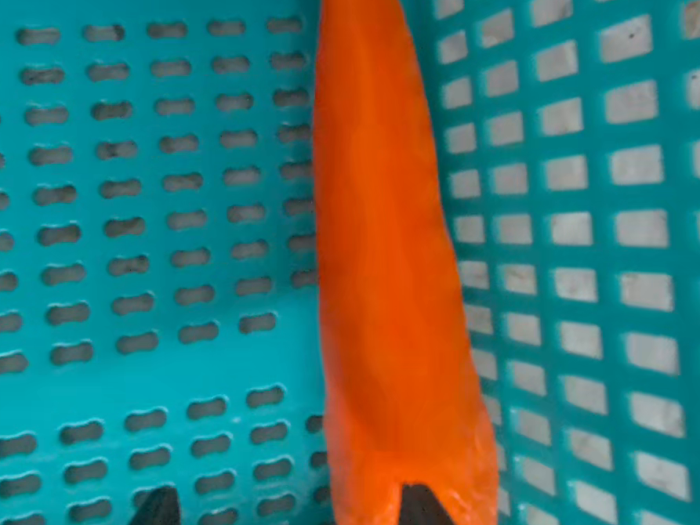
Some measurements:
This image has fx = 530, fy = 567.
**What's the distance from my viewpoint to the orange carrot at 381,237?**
12.0 centimetres.

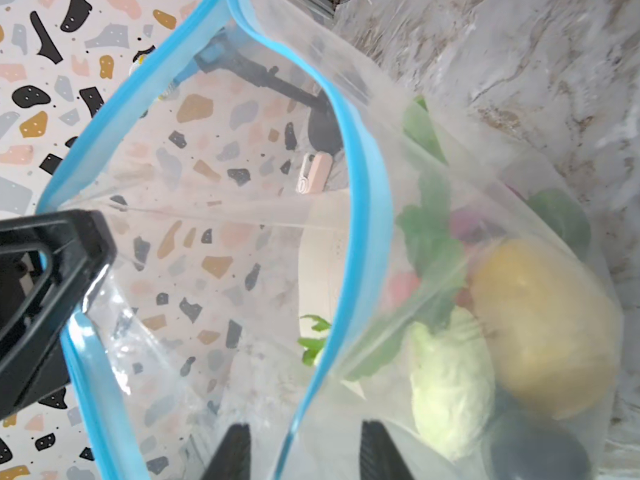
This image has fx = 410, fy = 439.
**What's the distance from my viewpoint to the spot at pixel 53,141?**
56.1 centimetres.

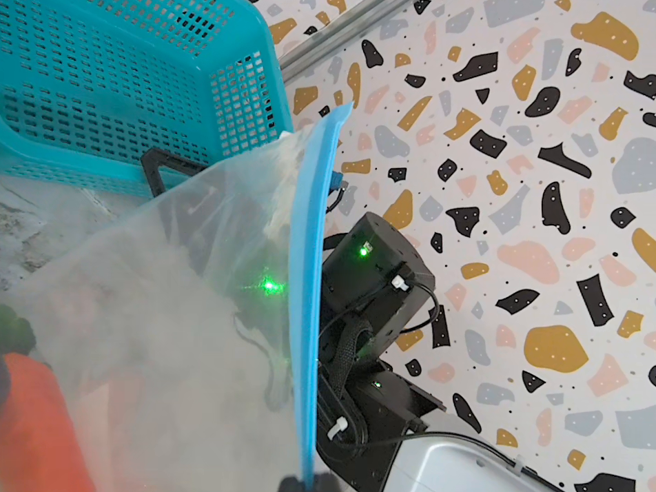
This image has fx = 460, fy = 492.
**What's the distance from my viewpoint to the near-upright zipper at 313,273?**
11.1 centimetres.

